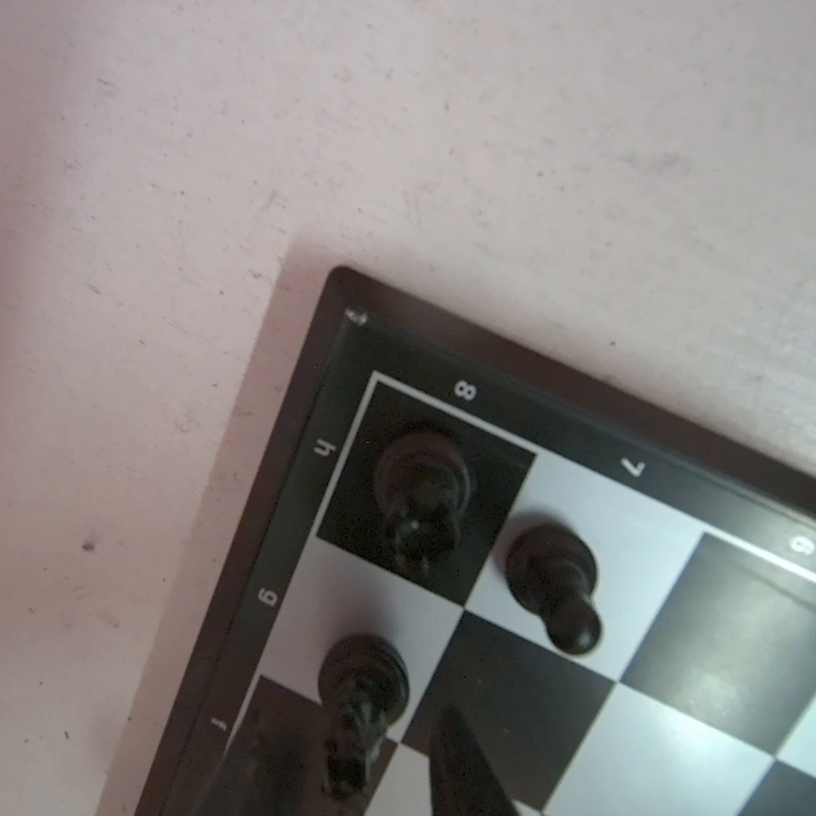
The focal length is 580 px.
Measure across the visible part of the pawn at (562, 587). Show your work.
True size ≈ 1.5 cm
Edge pixels: (532, 612), (595, 560)
Apparent size = sqrt((595 - 532)^2 + (612 - 560)^2) = 82 px
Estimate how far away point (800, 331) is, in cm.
10.9
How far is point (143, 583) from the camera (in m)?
0.14
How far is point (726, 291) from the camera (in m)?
0.11
